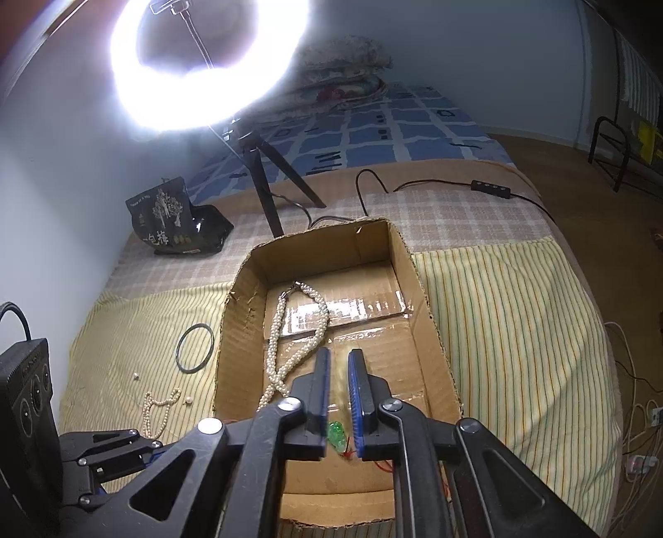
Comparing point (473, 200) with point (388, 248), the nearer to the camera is point (388, 248).
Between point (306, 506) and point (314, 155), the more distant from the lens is point (314, 155).
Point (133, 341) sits 32.9 centimeters from the camera.
